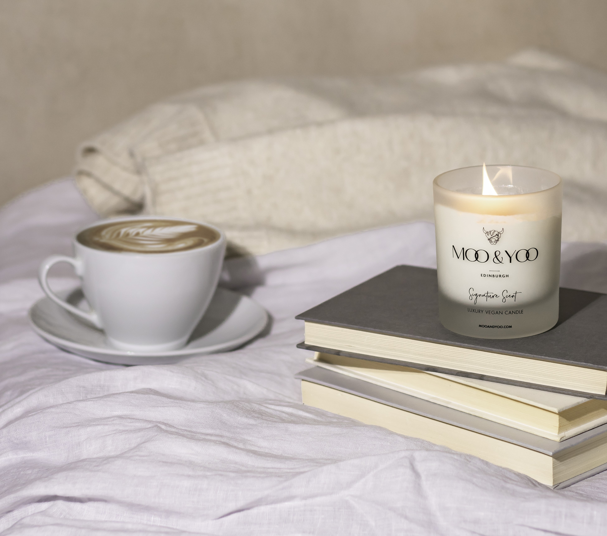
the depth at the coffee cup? About 64.6 centimetres
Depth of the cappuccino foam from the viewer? About 69.1 centimetres
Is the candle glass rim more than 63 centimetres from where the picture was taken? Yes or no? No
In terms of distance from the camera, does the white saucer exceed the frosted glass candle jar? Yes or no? Yes
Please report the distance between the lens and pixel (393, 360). About 53.5 centimetres
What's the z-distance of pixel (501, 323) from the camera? About 51.7 centimetres
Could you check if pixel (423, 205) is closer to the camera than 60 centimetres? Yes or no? No
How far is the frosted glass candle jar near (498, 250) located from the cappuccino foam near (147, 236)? About 27.7 centimetres
